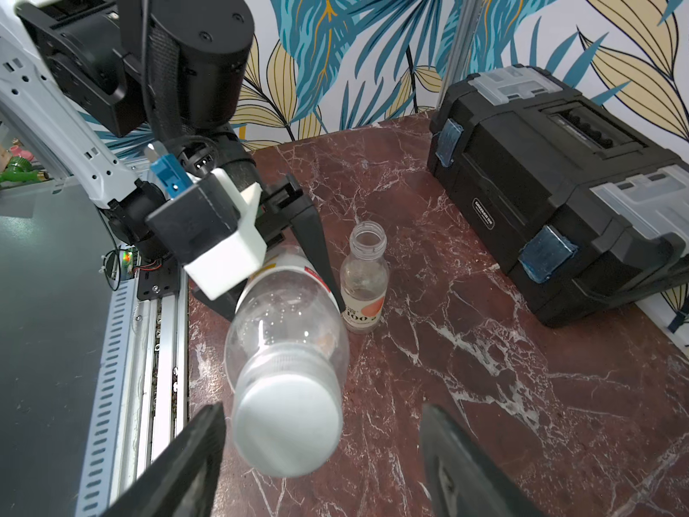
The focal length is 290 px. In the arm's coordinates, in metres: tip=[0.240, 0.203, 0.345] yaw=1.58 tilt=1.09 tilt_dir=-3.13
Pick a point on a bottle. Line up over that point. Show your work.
Bottle: at (287, 343)
Going straight down, the gripper lands at: (321, 420)
Gap right in the picture ~ -0.013 m
Gap up in the picture ~ 0.024 m
Picture right, in the arm's axes = (cos(yaw), sin(yaw)) = (cos(1.58), sin(1.58)) = (-0.009, 1.000)
Picture up, in the arm's axes = (-sin(yaw), cos(yaw)) = (-1.000, -0.009)
Move = gap right * picture right + gap up * picture up = -0.013 * (-0.009, 1.000) + 0.024 * (-1.000, -0.009) = (-0.024, -0.013) m
Target = tip + move = (0.240, 0.203) + (-0.024, -0.013) = (0.216, 0.190) m
Length of the move = sqrt((-0.024)**2 + (-0.013)**2) = 0.027 m
Lined up before moving (within 0.02 m)? 0.027 >= 0.02, so no
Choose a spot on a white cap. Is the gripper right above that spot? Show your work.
White cap: at (287, 418)
Going straight down, the gripper lands at: (321, 420)
Gap right in the picture ~ -0.011 m
Gap up in the picture ~ 0.000 m
Picture right, in the arm's axes = (cos(yaw), sin(yaw)) = (cos(1.58), sin(1.58)) = (-0.009, 1.000)
Picture up, in the arm's axes = (-sin(yaw), cos(yaw)) = (-1.000, -0.009)
Move = gap right * picture right + gap up * picture up = -0.011 * (-0.009, 1.000) + 0.000 * (-1.000, -0.009) = (0.000, -0.011) m
Target = tip + move = (0.240, 0.203) + (0.000, -0.011) = (0.240, 0.192) m
Length of the move = sqrt(0.000**2 + (-0.011)**2) = 0.011 m
Lined up (within 0.02 m)? 0.011 < 0.02, so yes
